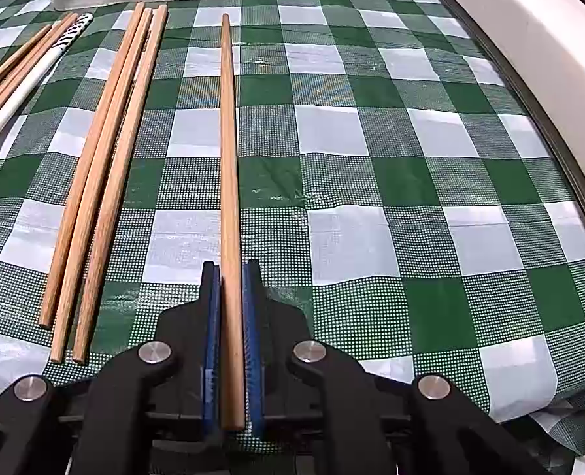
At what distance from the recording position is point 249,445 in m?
0.105

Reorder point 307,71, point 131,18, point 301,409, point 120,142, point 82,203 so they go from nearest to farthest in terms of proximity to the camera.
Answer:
point 301,409, point 82,203, point 120,142, point 307,71, point 131,18

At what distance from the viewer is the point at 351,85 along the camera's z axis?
7.77 inches

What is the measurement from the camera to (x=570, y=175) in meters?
0.167

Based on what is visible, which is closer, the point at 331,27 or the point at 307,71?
the point at 307,71

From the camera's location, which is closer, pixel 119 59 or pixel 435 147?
pixel 435 147

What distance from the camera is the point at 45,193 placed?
0.470 ft

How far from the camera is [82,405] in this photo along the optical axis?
68mm

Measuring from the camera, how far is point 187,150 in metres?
0.166

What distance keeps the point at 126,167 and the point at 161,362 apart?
105 mm

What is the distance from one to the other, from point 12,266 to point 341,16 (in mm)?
248

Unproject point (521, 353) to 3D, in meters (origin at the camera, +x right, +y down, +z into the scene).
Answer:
(0.083, 0.044, 0.123)

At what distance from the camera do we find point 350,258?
14.1cm

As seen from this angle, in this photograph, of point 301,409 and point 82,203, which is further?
point 82,203

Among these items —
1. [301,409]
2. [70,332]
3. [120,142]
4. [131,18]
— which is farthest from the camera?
[131,18]

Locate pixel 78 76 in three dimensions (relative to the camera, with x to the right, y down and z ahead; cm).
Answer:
(-11.9, -8.9, 18.9)

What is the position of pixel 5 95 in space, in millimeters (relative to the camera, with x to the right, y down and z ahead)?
(-164, -78, 177)

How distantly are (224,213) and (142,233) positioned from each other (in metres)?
0.032

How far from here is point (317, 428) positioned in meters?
0.073

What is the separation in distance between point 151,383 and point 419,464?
0.179ft

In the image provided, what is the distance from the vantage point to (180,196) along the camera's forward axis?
15.2 centimetres

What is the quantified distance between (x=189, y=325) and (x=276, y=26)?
207 millimetres

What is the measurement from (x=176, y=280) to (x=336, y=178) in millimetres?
75
